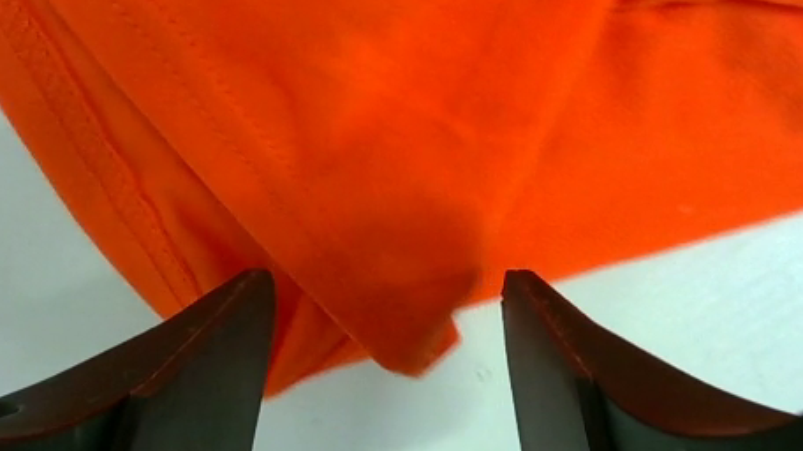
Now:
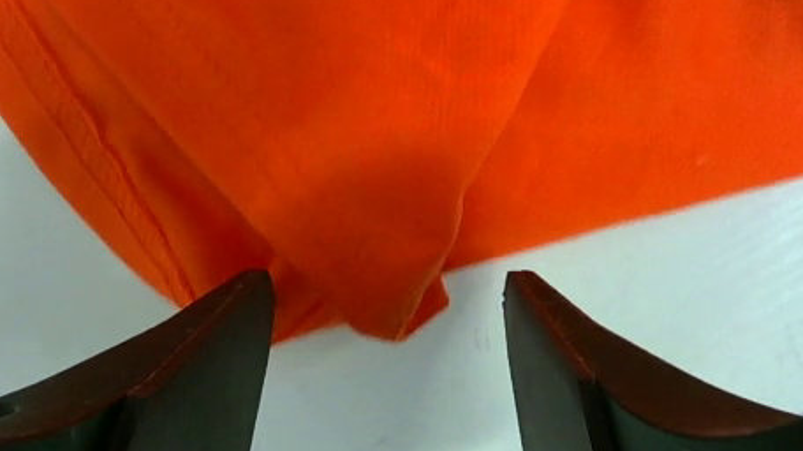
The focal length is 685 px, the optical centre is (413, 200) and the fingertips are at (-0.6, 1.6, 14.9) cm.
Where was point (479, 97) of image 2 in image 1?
[499, 155]
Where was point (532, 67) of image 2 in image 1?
[547, 129]
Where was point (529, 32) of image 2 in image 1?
[544, 98]
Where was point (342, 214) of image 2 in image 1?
[369, 259]
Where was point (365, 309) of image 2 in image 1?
[388, 347]
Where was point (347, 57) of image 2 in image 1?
[380, 116]
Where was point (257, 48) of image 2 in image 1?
[293, 105]
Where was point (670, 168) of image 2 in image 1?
[657, 214]
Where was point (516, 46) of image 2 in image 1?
[533, 110]
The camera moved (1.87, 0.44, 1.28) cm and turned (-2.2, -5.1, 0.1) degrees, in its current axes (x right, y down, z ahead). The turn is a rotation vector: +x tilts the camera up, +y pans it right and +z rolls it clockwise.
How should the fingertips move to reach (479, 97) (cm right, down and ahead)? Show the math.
Same point in image 1: (499, 155)
Lens distortion: small
Corrected for the turn = (499, 155) rotated by (2.2, 5.1, -0.1) degrees = (562, 127)
Shift in x = 562 − 479 = 83 px
Pixels from centre = 562 − 413 = 149 px
Depth = (focal length × move right − pixels from centre × move ahead) ÷ shift = (685 × 1.87 − 149 × 1.28) ÷ 83 = (1280.95 − 190.72) ÷ 83 = 1090.23 ÷ 83 = 13.1 cm
Right of the camera = (x − centre x) × depth ÷ focal length = (479 − 413) × 13.1 ÷ 685 = 1.3 cm
Down from the camera = (y − centre y) × depth ÷ focal length = (97 − 200) × 13.1 ÷ 685 = -2.0 cm
Offset = (right, down, depth) − fingertips = (1.3, -2.0, 13.1) − (-0.6, 1.6, 14.9) = (1.9, -3.6, -1.8) cm
Between the fingers? no
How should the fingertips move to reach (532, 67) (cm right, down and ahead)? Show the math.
Same point in image 1: (547, 129)
Lens distortion: small
Corrected for the turn = (547, 129) rotated by (2.2, 5.1, -0.1) degrees = (612, 100)
Shift in x = 612 − 532 = 80 px
Pixels from centre = 612 − 413 = 199 px
Depth = (focal length × move right − pixels from centre × move ahead) ÷ shift = (685 × 1.87 − 199 × 1.28) ÷ 80 = (1280.95 − 254.72) ÷ 80 = 1026.23 ÷ 80 = 12.8 cm
Right of the camera = (x − centre x) × depth ÷ focal length = (532 − 413) × 12.8 ÷ 685 = 2.2 cm
Down from the camera = (y − centre y) × depth ÷ focal length = (67 − 200) × 12.8 ÷ 685 = -2.5 cm
Offset = (right, down, depth) − fingertips = (2.2, -2.5, 12.8) − (-0.6, 1.6, 14.9) = (2.8, -4.1, -2.1) cm
Between the fingers? no
